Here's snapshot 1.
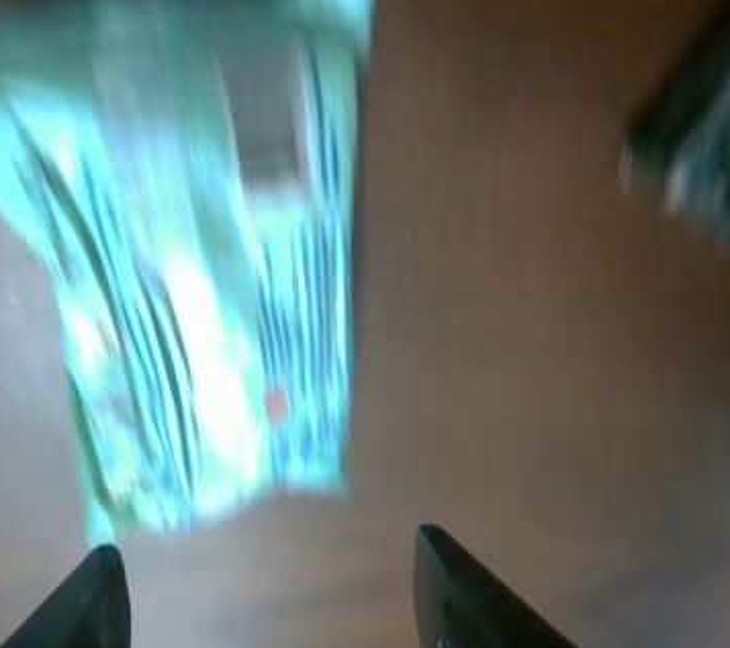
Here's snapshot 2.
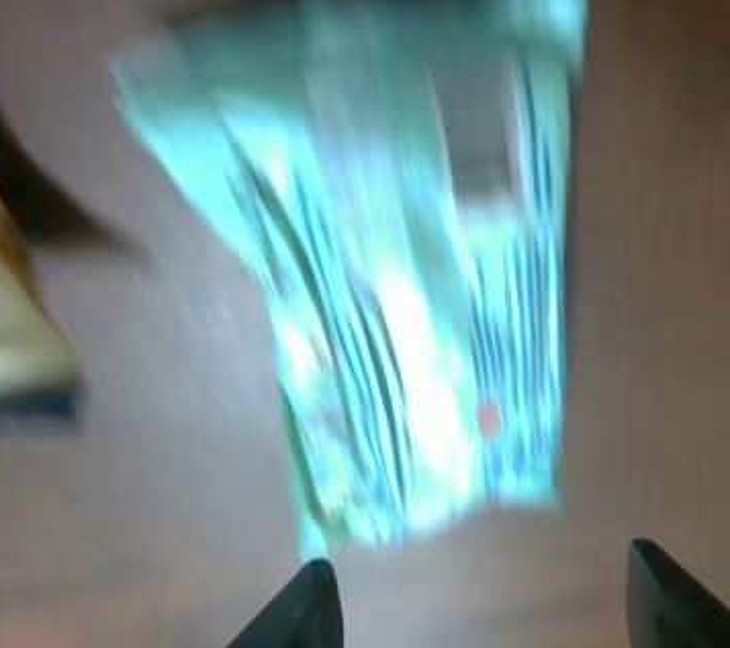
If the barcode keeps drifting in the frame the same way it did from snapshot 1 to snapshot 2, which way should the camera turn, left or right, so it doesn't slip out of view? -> right
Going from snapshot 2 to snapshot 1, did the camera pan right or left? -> right
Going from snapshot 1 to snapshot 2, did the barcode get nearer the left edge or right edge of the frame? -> right edge
